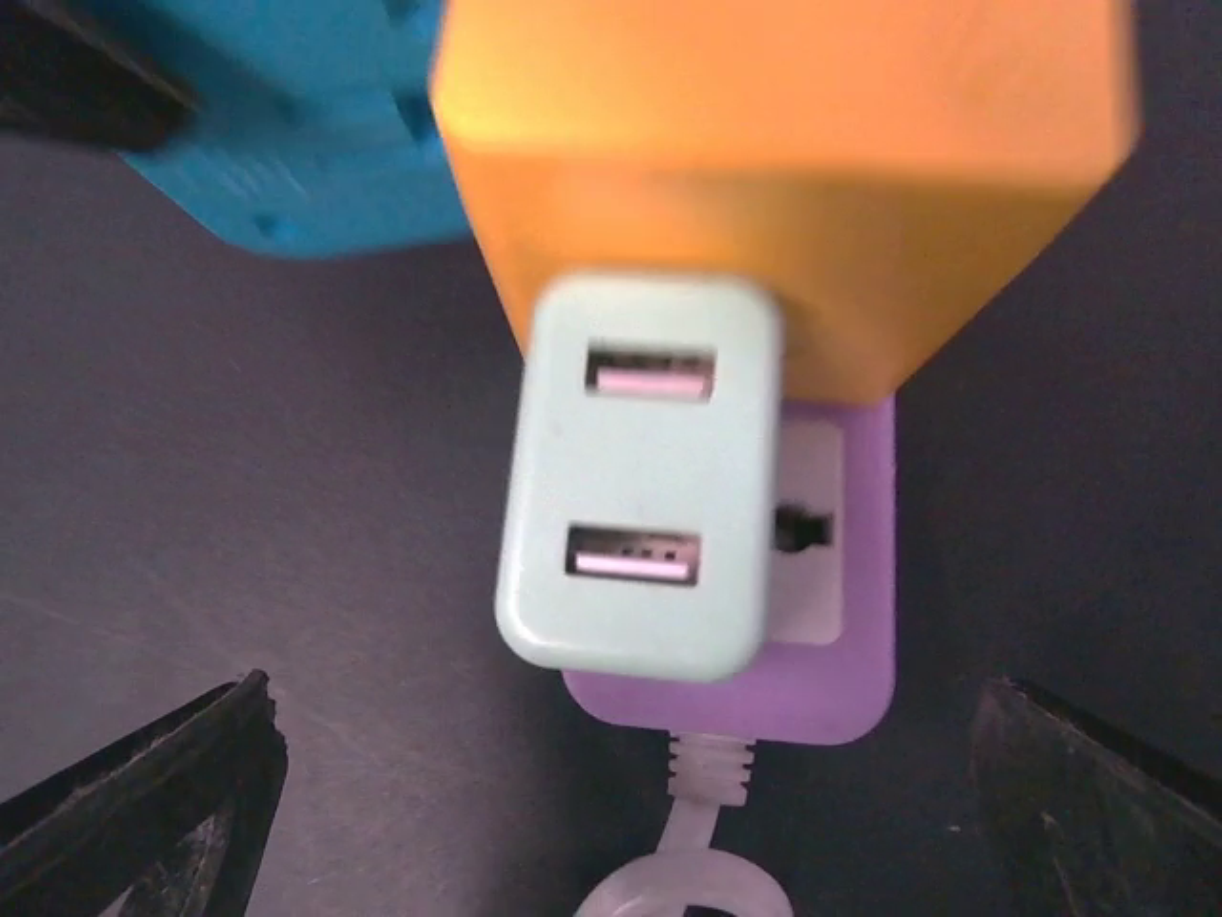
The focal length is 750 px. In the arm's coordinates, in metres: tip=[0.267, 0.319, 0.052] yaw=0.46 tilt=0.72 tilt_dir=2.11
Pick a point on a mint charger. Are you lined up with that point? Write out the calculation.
Mint charger: at (640, 497)
Going straight down, the gripper lands at: (632, 713)
Error right in the image ~ 0.004 m
Error up in the image ~ 0.021 m
Image right, in the arm's axes = (cos(yaw), sin(yaw)) = (cos(0.46), sin(0.46)) = (0.896, 0.444)
Image up, in the arm's axes = (-sin(yaw), cos(yaw)) = (-0.444, 0.896)
Move = error right * image right + error up * image up = 0.004 * (0.896, 0.444) + 0.021 * (-0.444, 0.896) = (-0.006, 0.021) m
New position = tip + move = (0.267, 0.319) + (-0.006, 0.021) = (0.261, 0.340) m
Length of the move = sqrt((-0.006)**2 + 0.021**2) = 0.022 m
Lined up (within 0.02 m)? 0.022 >= 0.02, so no
